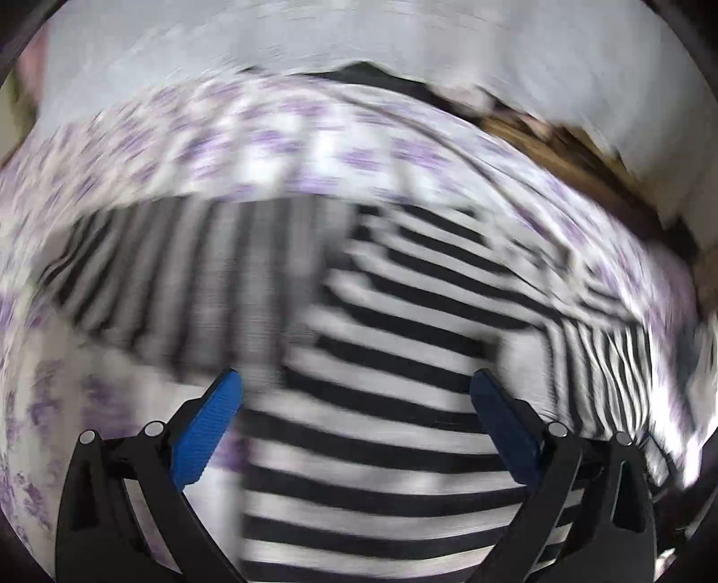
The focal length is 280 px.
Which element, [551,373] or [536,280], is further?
[536,280]

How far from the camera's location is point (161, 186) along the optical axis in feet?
0.633

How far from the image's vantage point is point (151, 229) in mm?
167

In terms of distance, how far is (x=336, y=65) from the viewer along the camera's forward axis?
385mm

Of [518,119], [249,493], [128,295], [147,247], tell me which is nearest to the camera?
[249,493]

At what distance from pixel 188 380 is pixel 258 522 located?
0.275ft

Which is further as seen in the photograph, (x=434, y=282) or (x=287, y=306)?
(x=434, y=282)

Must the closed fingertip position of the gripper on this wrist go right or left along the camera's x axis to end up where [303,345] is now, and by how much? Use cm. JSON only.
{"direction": "left", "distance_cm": 2.8}

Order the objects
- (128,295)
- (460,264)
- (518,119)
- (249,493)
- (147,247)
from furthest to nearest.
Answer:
(518,119) → (460,264) → (147,247) → (128,295) → (249,493)

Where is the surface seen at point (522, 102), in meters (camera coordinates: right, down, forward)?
(0.314, -0.364, 0.353)

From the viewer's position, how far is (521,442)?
0.063 metres

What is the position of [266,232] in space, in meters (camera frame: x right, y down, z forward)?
(-0.063, -0.044, 0.184)

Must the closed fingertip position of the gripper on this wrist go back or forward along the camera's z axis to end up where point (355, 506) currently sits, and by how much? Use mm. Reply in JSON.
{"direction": "back", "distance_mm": 20}

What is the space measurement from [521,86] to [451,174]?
0.315 m

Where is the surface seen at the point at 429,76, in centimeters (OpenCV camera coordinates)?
(13.7, -40.6, 37.9)

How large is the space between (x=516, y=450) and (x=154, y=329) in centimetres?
18.3

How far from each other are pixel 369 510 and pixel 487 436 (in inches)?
3.22

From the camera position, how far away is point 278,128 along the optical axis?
0.853ft

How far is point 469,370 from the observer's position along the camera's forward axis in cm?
16.1

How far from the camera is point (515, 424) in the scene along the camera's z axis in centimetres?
6.8

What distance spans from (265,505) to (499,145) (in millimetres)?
481

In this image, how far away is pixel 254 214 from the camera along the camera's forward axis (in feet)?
0.633

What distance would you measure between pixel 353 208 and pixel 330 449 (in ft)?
0.536

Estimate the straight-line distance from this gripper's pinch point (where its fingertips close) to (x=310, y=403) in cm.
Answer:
3.1

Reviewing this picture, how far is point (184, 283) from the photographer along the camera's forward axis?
5.95 inches

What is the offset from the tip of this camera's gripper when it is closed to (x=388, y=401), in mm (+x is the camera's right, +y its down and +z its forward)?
(18, 23, 10)

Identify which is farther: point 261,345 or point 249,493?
point 261,345
